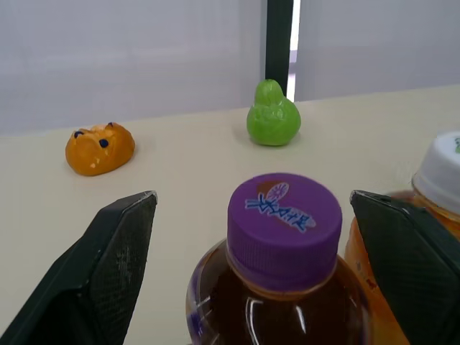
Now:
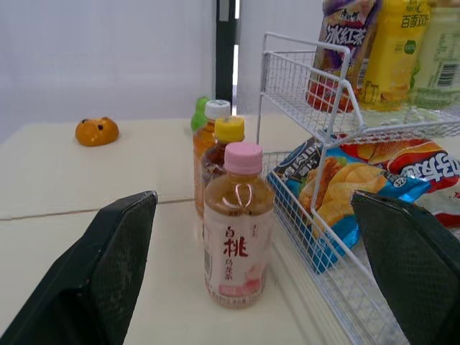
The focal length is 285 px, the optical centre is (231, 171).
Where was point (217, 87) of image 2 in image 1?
[267, 55]
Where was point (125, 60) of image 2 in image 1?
[136, 26]
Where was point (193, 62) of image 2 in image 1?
[235, 22]
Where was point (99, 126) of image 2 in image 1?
[102, 142]
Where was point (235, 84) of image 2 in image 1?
[294, 49]
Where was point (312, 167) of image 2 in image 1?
out of view
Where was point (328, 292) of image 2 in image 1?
out of view
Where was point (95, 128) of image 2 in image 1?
[95, 146]
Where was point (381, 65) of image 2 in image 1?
out of view
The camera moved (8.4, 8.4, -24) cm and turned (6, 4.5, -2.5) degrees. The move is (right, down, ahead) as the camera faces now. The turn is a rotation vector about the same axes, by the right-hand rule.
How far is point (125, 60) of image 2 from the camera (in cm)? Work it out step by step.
In image 1: (136, 26)
Lens distortion: small
Corrected for the turn = (136, 26) rotated by (-6, -4.5, 2.5) degrees = (121, 54)
Disparity in y = 54 - 60 = -6 px, too small to triangulate
Depth by eye ≈ 77.6 cm
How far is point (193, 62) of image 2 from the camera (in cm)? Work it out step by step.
In image 1: (235, 22)
Lens distortion: small
Corrected for the turn = (235, 22) rotated by (-6, -4.5, 2.5) degrees = (218, 58)
Disparity in x = 218 - 193 = 25 px
Pixels from centre = 218 - 231 = -13 px
Depth = (focal length * move right - pixels from centre * move ahead) / disparity = (285 * 8.4 - (-13) * (-24)) / 25 = (2394 - 312) / 25 = 2082 / 25 = 83.3 cm
